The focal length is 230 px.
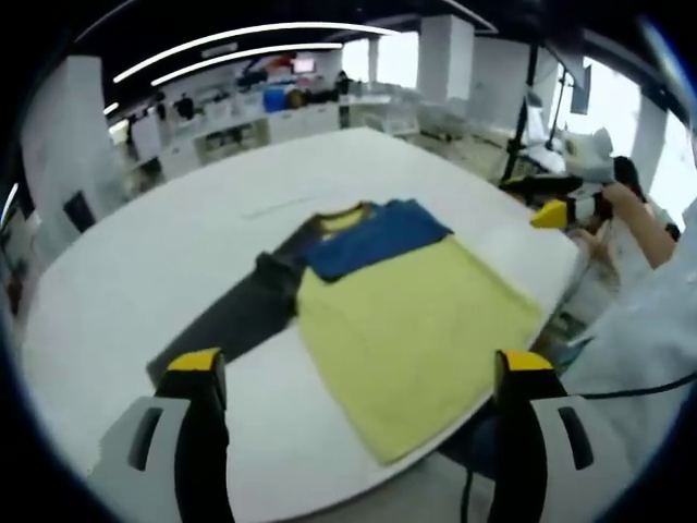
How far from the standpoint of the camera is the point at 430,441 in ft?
0.644

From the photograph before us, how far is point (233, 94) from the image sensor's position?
401.9 centimetres

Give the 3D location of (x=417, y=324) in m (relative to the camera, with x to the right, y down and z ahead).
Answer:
(0.087, 0.100, 0.319)

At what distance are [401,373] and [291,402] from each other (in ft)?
0.472

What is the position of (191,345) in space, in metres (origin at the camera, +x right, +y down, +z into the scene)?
(-0.261, 0.142, 0.272)

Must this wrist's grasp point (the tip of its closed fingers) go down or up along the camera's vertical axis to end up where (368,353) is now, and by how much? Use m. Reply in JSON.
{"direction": "down", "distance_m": 0.079}

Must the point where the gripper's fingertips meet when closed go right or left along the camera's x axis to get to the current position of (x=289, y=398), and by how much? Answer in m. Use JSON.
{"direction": "left", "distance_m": 0.083}

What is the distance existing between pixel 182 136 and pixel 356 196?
2.407m

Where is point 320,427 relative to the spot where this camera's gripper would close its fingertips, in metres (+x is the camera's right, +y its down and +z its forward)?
(-0.041, 0.150, 0.088)

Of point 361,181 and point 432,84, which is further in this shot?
point 432,84

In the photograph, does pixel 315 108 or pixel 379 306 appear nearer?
pixel 379 306

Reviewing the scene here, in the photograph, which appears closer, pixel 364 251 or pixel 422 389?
pixel 422 389

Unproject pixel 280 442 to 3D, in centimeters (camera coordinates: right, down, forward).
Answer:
(-9.1, 22.0, 19.3)

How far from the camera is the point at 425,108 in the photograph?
9.576 ft

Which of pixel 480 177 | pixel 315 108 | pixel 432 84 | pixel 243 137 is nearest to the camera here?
pixel 315 108

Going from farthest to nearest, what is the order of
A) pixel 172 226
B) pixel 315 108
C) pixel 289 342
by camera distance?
pixel 315 108
pixel 172 226
pixel 289 342

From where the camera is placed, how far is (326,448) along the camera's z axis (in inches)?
7.60

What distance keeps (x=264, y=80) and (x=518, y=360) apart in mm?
6337

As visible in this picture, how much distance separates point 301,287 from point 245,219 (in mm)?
272

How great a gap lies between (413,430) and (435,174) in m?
0.707

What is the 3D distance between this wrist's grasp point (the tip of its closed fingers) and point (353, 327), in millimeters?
198

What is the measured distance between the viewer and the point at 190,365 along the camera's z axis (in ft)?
0.243

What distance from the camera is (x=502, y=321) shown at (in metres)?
0.311

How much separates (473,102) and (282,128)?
158.67 inches

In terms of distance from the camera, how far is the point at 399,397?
24.1 centimetres

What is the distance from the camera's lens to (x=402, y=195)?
58.8 centimetres

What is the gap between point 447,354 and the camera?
280 millimetres
